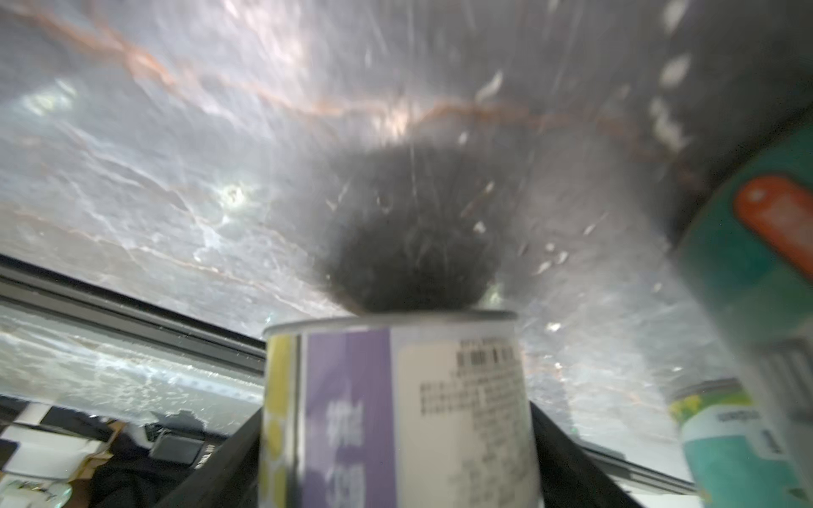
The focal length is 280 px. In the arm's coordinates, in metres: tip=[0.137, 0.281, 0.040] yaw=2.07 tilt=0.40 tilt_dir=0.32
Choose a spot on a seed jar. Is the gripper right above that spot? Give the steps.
Seed jar: at (396, 395)
Where the gripper would land: (407, 313)
Offset right in the picture: about 0.000 m
Offset up in the picture: about 0.044 m (measured in the arm's xy plane; from this camera angle, the point appears below the landing spot)
Picture right, in the arm's axes = (cos(yaw), sin(yaw)) = (cos(2.07), sin(2.07)) = (-0.479, 0.878)
Picture up, in the arm's axes = (-sin(yaw), cos(yaw)) = (-0.878, -0.479)
Move = offset right * picture right + offset up * picture up = 0.000 * (-0.479, 0.878) + 0.044 * (-0.878, -0.479) = (-0.039, -0.021) m
New position = tip + move = (0.137, 0.281) + (-0.039, -0.021) = (0.098, 0.260) m
Length of the move = sqrt((-0.039)^2 + (-0.021)^2) = 0.044 m
Lined up (within 0.02 m)? 0.044 >= 0.02, so no
